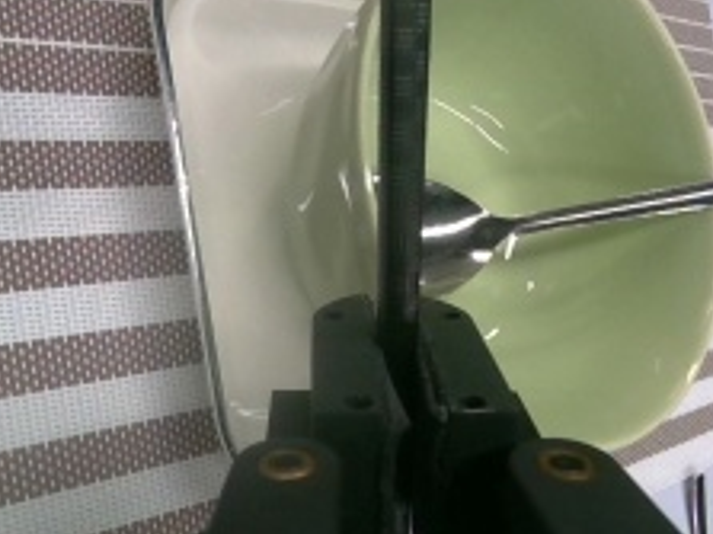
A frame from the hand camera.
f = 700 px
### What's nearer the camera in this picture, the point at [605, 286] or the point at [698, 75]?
the point at [605, 286]

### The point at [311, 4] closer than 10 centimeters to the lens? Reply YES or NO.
NO

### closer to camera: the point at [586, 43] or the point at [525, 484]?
the point at [525, 484]

